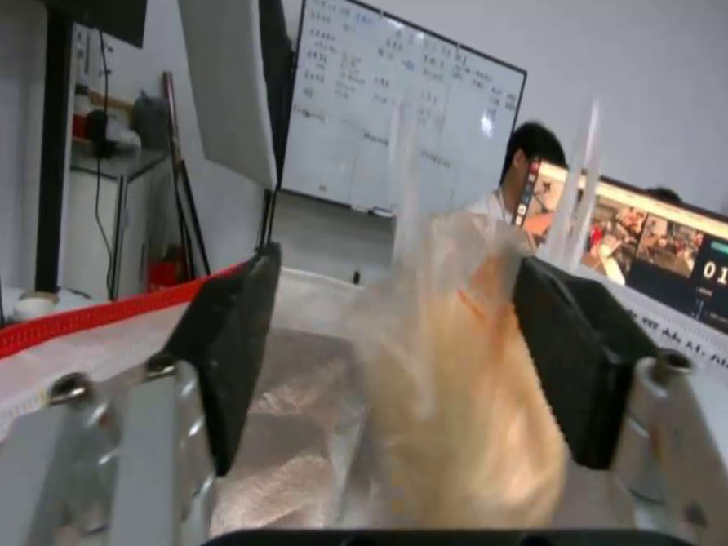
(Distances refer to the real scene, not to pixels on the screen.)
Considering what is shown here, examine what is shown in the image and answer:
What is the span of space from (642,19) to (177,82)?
3.376 metres

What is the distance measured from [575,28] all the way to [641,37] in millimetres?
559

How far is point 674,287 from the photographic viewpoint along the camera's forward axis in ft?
3.299

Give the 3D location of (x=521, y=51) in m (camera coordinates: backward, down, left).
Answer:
(-2.890, -1.224, -1.167)

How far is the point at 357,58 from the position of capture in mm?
2552

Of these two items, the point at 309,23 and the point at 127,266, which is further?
the point at 309,23

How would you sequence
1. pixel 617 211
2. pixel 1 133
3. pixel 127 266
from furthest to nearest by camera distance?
pixel 127 266 → pixel 617 211 → pixel 1 133

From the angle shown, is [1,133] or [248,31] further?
[248,31]

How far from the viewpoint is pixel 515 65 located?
287.4 cm

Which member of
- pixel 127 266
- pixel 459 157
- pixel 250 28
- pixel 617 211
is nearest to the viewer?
pixel 617 211

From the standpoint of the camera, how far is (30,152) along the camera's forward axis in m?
1.033

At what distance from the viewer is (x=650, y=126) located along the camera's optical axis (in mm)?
3146

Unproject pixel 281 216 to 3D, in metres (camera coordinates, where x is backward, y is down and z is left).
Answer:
(-2.787, -0.296, 0.571)

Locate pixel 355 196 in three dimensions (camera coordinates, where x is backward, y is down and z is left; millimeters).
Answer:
(-2725, -395, 55)

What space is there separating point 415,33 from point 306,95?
2.620 feet

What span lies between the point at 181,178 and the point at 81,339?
2.513 meters

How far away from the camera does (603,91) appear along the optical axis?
9.978 ft

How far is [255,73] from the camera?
1.368m

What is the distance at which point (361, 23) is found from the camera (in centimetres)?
250.9

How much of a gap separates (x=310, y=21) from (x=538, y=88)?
1.740 m

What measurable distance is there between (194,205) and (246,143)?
1244 mm

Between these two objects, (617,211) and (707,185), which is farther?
(707,185)

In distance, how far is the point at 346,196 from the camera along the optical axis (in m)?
2.706
